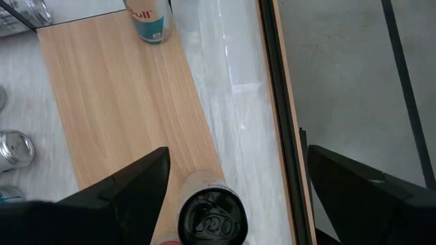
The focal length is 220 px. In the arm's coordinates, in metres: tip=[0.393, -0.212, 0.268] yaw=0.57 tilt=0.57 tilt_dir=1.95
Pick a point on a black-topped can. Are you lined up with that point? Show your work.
Black-topped can: pixel (211, 218)
Where the gripper would land: (204, 164)
Error right in the image ≈ -0.005 m, after correcting for the viewing angle (in raw pixels, the point is right of the landing spot)
Error up in the image ≈ -0.041 m
Image right, in the arm's axes = (cos(yaw), sin(yaw)) = (cos(0.57), sin(0.57)) = (0.842, 0.540)
Image up, in the arm's axes = (-sin(yaw), cos(yaw)) = (-0.540, 0.842)
Move = error right × image right + error up × image up = -0.005 × (0.842, 0.540) + (-0.041) × (-0.540, 0.842) = (0.018, -0.037) m
New position = tip + move = (0.393, -0.212) + (0.018, -0.037) = (0.411, -0.249) m
Distance to move = √(0.018² + (-0.037)²) = 0.041 m
Lined up (within 0.02 m)? 0.041 ≥ 0.02, so no
